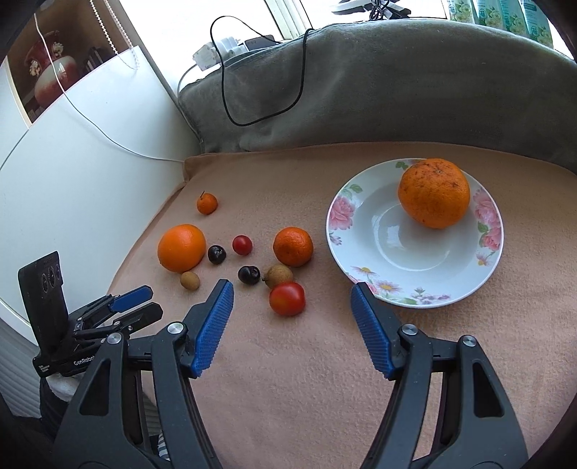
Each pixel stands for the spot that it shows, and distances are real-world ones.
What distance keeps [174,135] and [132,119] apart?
121 mm

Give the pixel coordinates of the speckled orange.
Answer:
(434, 193)

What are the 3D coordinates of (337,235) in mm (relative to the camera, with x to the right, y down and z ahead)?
(45, 7, 206)

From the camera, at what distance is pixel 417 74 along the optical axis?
18.2 cm

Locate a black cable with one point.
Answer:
(222, 85)

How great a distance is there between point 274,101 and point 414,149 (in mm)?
223

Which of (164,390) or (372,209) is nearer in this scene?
(164,390)

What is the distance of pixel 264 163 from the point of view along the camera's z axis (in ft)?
1.31

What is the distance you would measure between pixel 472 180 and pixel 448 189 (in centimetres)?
6.6

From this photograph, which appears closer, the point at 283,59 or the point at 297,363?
the point at 297,363

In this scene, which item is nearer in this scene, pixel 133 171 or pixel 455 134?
pixel 455 134

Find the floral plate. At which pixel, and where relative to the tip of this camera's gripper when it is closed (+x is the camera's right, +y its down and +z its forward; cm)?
[353,216], offset (6.5, -4.8, 9.6)

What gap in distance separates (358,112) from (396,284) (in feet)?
0.72

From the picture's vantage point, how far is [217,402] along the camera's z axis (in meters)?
0.15

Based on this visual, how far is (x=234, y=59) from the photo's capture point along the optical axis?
0.27 m

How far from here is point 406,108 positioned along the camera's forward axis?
225 millimetres

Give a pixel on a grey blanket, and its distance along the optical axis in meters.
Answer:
[396,90], 0.211 meters

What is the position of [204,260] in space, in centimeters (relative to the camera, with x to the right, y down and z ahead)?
(-12.1, 4.6, 29.8)

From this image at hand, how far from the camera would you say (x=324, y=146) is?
33.6 cm

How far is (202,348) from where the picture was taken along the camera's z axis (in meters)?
0.07

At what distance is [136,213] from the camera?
40.7 centimetres

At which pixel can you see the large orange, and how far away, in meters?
(181, 247), 0.272 meters

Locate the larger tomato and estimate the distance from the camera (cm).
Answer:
[286, 299], 18.8 cm
